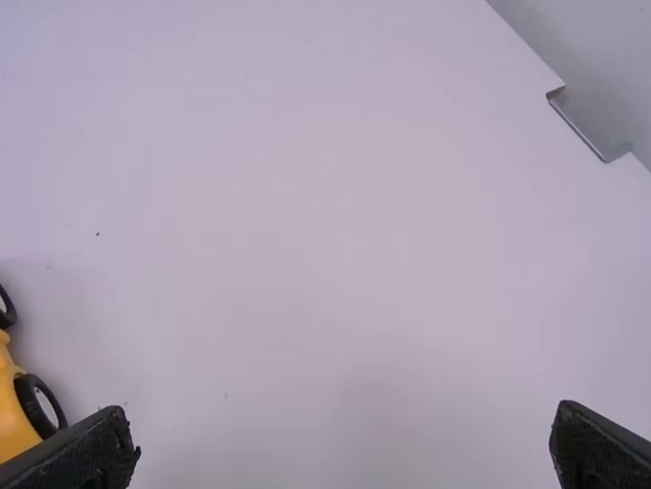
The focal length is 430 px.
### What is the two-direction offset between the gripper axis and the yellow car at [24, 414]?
left by 9.6 cm / down by 2.3 cm

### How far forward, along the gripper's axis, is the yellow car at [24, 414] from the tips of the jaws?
2.7 cm

